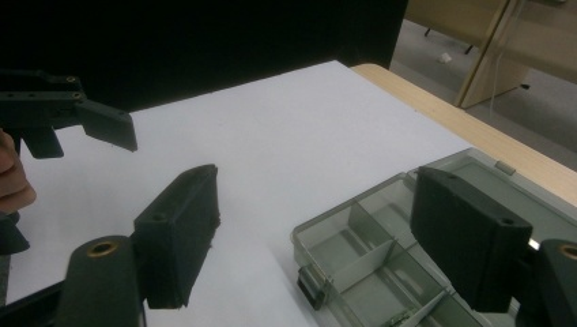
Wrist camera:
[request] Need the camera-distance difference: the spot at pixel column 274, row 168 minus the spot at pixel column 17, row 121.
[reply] Around 0.167 m deeper.
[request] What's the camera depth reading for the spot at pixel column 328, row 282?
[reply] Somewhere near 0.201 m.
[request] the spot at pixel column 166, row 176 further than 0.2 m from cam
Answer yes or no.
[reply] yes
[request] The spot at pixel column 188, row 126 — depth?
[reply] Roughly 0.401 m.
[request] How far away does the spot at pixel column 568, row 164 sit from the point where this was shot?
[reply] 1.336 m or so.
